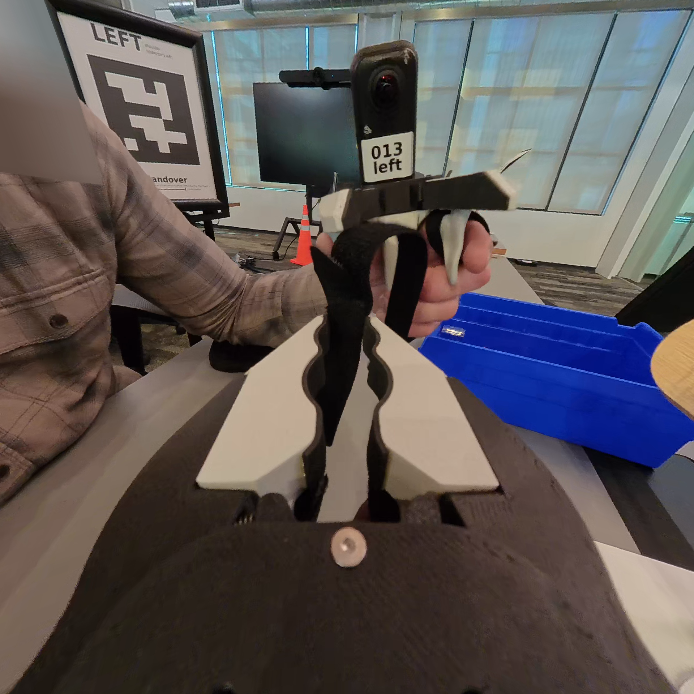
> What depth would a depth sensor at the camera report for pixel (181, 171)? Answer in cm.
Approx. 63.4 centimeters
> The framed sign at (142, 112) is less than 100 centimeters from camera, true? Yes or no?
Yes
> Along the viewing direction, how far away is pixel (538, 537)? Answer in cm.
Approx. 5.5 centimeters
